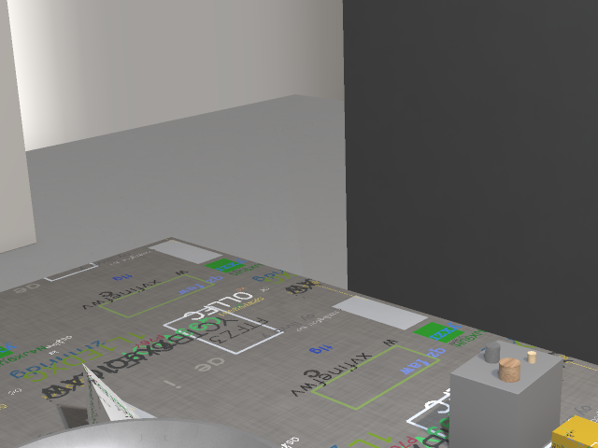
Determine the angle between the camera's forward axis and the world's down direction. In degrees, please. 72
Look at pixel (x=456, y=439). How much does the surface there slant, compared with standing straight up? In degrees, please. 0
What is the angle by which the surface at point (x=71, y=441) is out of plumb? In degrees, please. 21
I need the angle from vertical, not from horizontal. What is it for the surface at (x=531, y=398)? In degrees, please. 0
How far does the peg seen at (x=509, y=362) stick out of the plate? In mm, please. 12
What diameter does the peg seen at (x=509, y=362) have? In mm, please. 15
